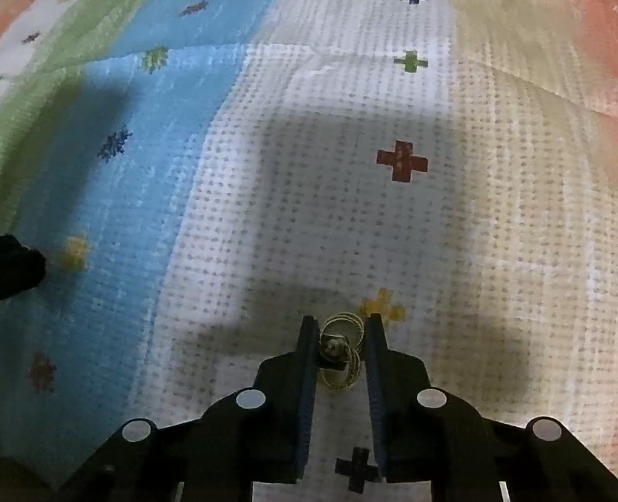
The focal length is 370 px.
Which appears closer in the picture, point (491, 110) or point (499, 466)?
point (499, 466)

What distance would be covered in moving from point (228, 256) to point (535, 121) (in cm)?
14.4

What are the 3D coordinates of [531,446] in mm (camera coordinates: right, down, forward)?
(43, 40, 57)

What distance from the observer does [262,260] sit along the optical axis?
0.14 m

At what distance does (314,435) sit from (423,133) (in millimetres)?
122

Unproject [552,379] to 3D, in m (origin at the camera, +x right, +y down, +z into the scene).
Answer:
(0.086, 0.047, 0.107)

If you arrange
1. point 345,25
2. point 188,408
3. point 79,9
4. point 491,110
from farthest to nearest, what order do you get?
point 79,9, point 345,25, point 491,110, point 188,408

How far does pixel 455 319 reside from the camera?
4.67 inches

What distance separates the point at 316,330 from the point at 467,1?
0.21m

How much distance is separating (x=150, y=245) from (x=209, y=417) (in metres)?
0.09

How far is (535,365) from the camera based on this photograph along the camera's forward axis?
0.360 ft

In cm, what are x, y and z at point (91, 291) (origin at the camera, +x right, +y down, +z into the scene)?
(-9.5, 1.8, 14.2)

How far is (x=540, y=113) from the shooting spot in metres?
0.14

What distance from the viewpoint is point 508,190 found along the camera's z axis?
13.0cm

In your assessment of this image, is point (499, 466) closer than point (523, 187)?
Yes

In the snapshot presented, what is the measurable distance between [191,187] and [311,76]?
75mm

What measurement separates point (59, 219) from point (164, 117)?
0.07 meters

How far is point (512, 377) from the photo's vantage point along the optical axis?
110mm

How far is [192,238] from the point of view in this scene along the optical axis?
14.2 centimetres

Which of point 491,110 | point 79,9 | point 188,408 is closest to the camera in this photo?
point 188,408

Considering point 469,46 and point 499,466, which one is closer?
point 499,466

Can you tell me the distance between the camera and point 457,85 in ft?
0.49

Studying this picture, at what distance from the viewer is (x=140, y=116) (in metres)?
0.17
